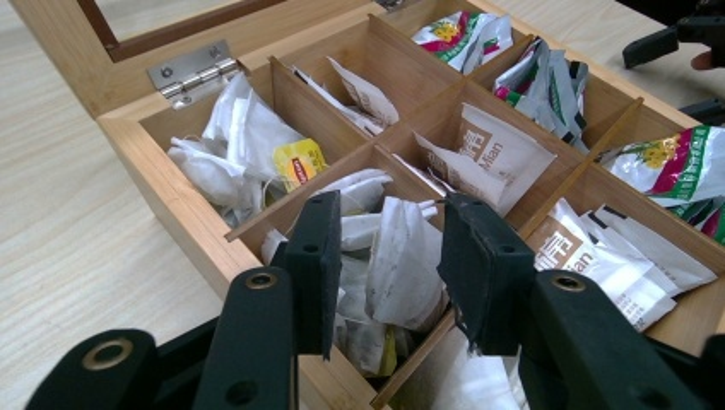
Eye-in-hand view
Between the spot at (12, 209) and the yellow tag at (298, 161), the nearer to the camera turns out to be the yellow tag at (298, 161).
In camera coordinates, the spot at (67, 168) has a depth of 221mm.
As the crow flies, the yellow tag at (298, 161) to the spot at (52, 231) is 147mm.
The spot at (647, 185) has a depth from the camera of 181mm.
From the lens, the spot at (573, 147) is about 168mm away.
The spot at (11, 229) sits 196mm from the camera.
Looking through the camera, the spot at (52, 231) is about 198mm away.
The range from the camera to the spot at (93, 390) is 49mm.
